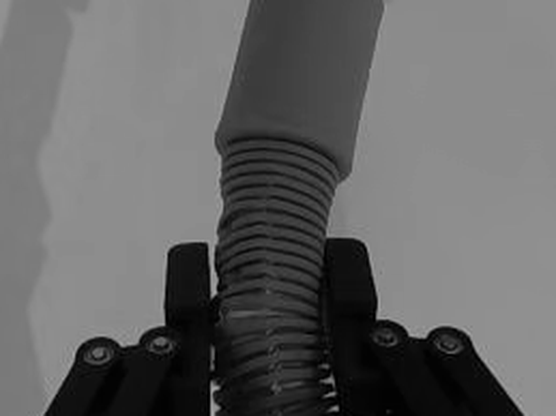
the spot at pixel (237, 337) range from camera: 155 millimetres.
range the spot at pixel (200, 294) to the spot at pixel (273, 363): 19 millimetres.
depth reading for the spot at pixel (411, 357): 148 millimetres.
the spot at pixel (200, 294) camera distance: 158 millimetres.
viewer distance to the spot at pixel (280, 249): 157 millimetres.
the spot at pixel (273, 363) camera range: 154 millimetres.
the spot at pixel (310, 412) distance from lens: 152 millimetres.
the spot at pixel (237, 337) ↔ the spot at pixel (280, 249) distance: 18 millimetres.
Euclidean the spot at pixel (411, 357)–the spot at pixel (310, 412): 21 millimetres.
